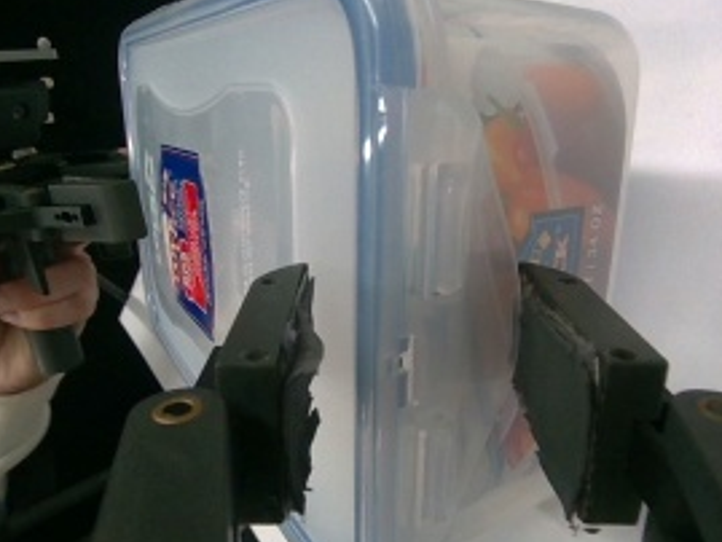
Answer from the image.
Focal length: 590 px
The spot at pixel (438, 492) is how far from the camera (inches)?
3.7 in
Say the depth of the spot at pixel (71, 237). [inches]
9.0 in
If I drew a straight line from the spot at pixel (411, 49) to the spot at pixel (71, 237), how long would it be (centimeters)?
19.6 cm
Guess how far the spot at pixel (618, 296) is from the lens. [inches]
6.0 in
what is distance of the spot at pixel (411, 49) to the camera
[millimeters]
75 mm
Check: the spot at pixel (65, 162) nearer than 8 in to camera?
No
